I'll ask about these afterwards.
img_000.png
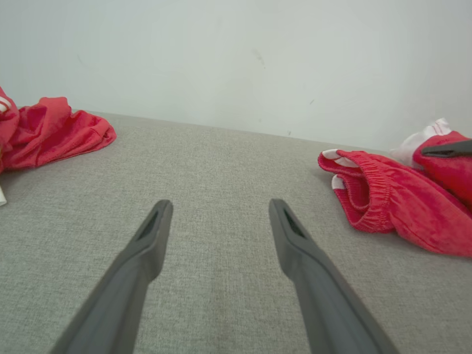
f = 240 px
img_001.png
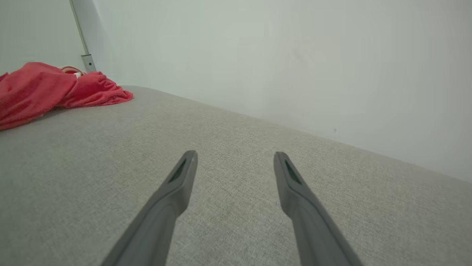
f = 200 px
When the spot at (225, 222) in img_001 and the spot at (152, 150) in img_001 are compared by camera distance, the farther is the spot at (152, 150) in img_001.
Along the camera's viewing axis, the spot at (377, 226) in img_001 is 15.8 cm out.
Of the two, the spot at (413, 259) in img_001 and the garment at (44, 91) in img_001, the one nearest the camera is the spot at (413, 259) in img_001.
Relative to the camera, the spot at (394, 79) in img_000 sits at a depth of 62.9 cm.
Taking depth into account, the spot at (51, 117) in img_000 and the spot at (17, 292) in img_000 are 16.2 cm apart.
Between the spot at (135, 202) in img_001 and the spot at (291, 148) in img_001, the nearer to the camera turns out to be the spot at (135, 202) in img_001.
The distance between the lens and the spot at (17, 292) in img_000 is 13.7 cm.
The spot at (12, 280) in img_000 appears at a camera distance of 14.1 cm.
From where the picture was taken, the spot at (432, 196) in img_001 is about 19.1 cm away.
